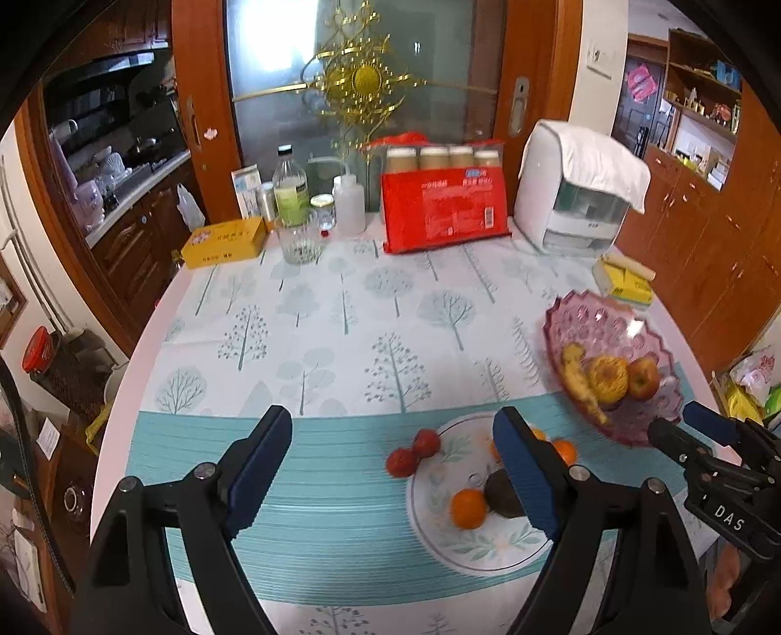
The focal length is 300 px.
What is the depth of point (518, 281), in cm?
53.4
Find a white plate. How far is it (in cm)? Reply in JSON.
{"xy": [503, 545], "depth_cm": 25.0}
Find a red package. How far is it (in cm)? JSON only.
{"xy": [432, 208], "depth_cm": 52.1}
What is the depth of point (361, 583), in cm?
22.7
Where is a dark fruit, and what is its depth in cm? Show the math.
Pixel: (402, 461)
Edges: (385, 463), (418, 463)
Size in the image = 418 - 385 = 33 px
Real size ≈ 3.4 cm
Distance = focal length × real size / size in the image = 300 × 3.4 / 33 = 30.9 cm
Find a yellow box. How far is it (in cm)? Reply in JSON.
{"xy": [232, 241], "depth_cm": 53.5}
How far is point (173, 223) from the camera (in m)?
1.341
